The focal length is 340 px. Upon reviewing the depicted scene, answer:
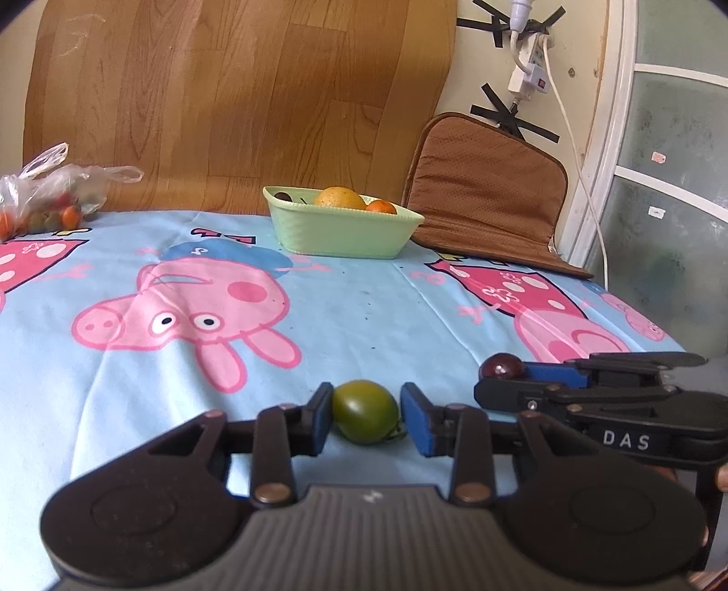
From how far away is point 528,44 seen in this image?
0.431 m

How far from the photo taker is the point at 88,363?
138 mm

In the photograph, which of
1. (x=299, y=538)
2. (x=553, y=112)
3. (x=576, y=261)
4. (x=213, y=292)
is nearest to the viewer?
(x=299, y=538)

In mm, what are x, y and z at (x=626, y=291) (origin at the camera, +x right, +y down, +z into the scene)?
(546, -46, 580)

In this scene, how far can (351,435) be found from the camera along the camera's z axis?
0.140m

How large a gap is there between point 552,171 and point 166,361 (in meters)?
0.749

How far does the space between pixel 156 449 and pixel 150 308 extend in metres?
0.163

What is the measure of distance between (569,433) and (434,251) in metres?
0.413

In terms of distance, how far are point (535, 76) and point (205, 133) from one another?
1.858ft

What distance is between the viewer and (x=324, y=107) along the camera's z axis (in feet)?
1.494

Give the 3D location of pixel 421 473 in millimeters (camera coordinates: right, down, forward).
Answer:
(21, 72, 138)

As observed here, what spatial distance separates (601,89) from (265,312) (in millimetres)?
867

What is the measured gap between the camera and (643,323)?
0.405m

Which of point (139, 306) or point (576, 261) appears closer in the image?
point (139, 306)

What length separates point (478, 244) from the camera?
21.03 inches

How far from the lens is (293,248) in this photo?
0.343 m

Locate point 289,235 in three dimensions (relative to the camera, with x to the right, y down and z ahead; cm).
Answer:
(-8.6, -8.0, 33.4)

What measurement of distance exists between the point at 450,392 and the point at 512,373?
38 mm

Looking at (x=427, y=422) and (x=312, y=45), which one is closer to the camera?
(x=427, y=422)

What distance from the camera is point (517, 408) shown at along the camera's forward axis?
0.539 feet

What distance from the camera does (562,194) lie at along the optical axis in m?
0.650

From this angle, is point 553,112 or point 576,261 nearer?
point 553,112

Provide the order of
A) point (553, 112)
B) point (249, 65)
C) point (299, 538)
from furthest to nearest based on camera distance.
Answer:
point (553, 112) → point (249, 65) → point (299, 538)
